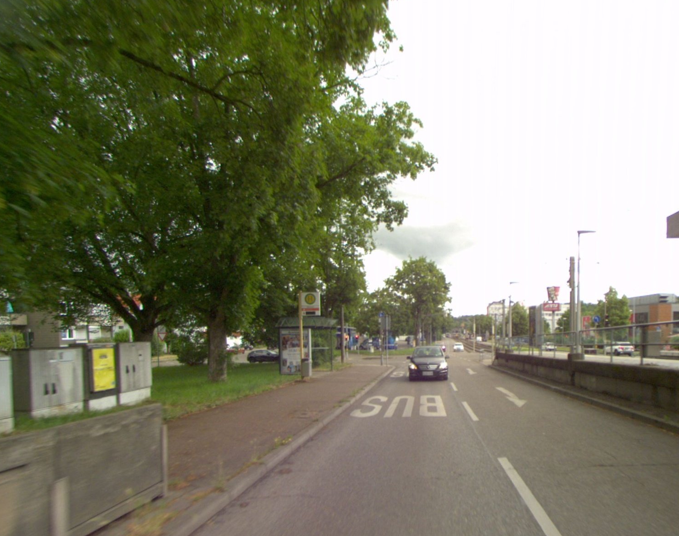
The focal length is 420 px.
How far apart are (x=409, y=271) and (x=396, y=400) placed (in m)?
52.0

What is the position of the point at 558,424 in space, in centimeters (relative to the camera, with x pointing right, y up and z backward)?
(450, -314, -751)

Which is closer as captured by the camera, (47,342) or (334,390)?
(334,390)

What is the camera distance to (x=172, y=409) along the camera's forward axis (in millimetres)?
9941

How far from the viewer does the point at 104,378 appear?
9.46 metres

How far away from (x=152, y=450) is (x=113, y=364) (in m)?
6.62

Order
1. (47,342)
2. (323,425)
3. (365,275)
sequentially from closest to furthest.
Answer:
1. (323,425)
2. (365,275)
3. (47,342)

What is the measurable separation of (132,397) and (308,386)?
6.61 metres

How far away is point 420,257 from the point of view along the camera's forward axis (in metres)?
65.7

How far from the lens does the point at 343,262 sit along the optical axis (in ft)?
99.4

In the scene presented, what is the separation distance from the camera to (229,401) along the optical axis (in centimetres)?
1105

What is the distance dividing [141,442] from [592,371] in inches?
406

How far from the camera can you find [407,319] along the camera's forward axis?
58283 millimetres

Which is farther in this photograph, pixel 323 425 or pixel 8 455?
pixel 323 425

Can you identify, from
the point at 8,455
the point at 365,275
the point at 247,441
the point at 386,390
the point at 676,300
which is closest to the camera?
the point at 8,455

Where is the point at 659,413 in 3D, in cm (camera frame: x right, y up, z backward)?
(617, -271, -669)

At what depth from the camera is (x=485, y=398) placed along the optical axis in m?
11.9

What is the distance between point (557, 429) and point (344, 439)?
13.5ft

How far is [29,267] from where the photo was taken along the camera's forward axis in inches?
408

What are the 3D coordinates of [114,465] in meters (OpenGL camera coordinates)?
(-1.82, -1.64, -3.60)

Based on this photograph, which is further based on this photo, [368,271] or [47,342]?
[47,342]

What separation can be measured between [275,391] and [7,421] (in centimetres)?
791

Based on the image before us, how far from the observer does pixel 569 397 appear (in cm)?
1023
